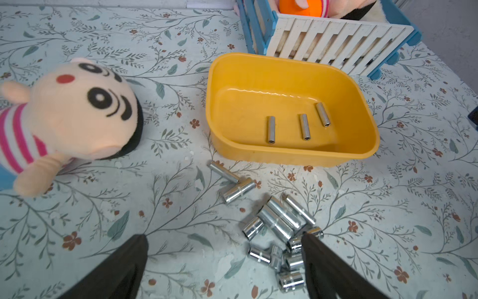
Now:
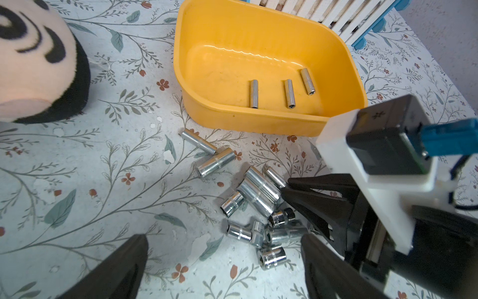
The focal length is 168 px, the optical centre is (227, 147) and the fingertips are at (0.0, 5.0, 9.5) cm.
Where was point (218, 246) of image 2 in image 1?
[241, 266]
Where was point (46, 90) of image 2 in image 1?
[120, 139]
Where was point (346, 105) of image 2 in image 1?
[360, 137]
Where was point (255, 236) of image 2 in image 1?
[274, 259]
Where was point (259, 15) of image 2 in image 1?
[274, 64]
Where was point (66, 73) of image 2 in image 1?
[131, 125]
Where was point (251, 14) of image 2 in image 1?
[268, 64]
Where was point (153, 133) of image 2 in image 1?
[187, 164]
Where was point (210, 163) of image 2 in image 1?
[233, 191]
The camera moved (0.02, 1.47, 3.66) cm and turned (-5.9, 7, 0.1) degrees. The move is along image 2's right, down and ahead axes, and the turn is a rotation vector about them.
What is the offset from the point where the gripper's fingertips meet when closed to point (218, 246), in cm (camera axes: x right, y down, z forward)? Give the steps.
Match in image 1: (241, 266)
Lens distortion: small
Corrected for the turn = (241, 266) rotated by (5.9, -7, -0.1) degrees = (220, 241)
Shift in y = 241 − 246 = -5 px, too small to triangulate
Estimated depth ≈ 17.4 cm
Right of the camera ≈ -0.9 cm
Down from the camera ≈ 9.6 cm
Offset = (right, down, depth) − fingertips = (-0.9, 9.6, 17.4) − (0.0, 5.0, 9.5) = (-0.9, 4.6, 7.9) cm
Is that point where the fingertips would close? no
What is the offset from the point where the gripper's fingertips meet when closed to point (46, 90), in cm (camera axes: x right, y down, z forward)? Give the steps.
Match in image 1: (120, 139)
Lens distortion: small
Corrected for the turn = (120, 139) rotated by (5.9, -7, -0.1) degrees = (87, 120)
Shift in x = 87 − 46 = 41 px
Pixels from centre = 87 − 227 = -140 px
Depth = (focal length × move right − pixels from centre × move ahead) / shift = (168 × 0.02 − (-140) × 3.66) / 41 = (3.36 − (-512.4)) / 41 = 515.76 / 41 = 12.6 cm
Right of the camera ≈ -13.6 cm
Down from the camera ≈ -4.1 cm
Offset = (right, down, depth) − fingertips = (-13.6, -4.1, 12.6) − (0.0, 5.0, 9.5) = (-13.6, -9.1, 3.1) cm
Is that point where the fingertips would close? no
